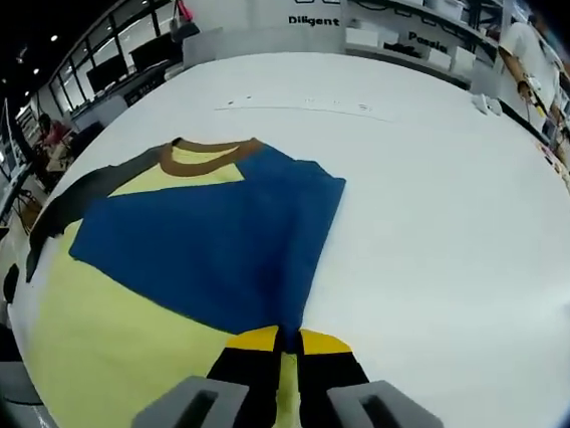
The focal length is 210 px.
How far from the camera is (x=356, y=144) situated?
0.779ft

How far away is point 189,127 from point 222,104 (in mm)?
83

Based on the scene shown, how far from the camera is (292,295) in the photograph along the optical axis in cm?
12.1

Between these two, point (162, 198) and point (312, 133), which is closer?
point (162, 198)

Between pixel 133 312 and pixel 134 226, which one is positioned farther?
pixel 134 226

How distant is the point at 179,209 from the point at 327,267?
5.40 inches

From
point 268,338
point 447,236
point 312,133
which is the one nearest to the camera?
point 268,338

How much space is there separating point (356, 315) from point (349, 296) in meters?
0.015

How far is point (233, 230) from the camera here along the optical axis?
15.8 centimetres

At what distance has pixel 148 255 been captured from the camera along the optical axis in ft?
0.496

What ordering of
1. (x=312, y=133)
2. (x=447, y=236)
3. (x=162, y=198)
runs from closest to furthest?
(x=447, y=236), (x=162, y=198), (x=312, y=133)

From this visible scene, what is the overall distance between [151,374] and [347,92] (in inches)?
19.10

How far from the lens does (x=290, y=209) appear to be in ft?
0.542

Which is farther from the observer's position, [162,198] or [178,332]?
[162,198]

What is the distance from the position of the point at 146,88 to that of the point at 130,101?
8.61 inches

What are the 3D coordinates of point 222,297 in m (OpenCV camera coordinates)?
(-0.042, 0.055, 0.129)

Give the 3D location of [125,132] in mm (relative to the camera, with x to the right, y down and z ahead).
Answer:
(-370, -203, 367)

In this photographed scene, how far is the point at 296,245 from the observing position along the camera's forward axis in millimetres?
143

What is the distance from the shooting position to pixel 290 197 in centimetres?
17.2

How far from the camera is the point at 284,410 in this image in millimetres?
86

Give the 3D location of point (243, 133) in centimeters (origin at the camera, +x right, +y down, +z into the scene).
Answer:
(-5.6, -11.0, 26.9)

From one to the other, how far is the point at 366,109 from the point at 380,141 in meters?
0.103

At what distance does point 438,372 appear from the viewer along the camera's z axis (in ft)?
0.287
